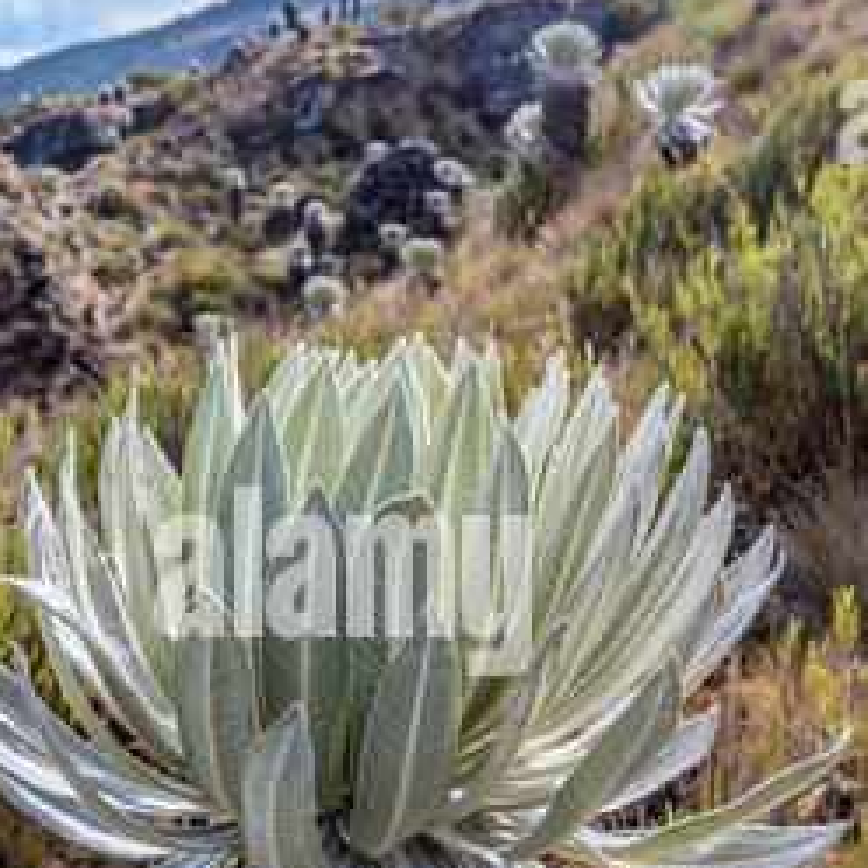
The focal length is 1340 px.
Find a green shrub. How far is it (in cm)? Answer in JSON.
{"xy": [645, 250], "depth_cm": 426.9}
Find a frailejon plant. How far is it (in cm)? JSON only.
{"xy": [383, 866], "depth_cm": 135.1}
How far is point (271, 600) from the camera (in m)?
1.28
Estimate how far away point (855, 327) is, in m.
2.79
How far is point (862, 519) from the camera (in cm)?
248.5
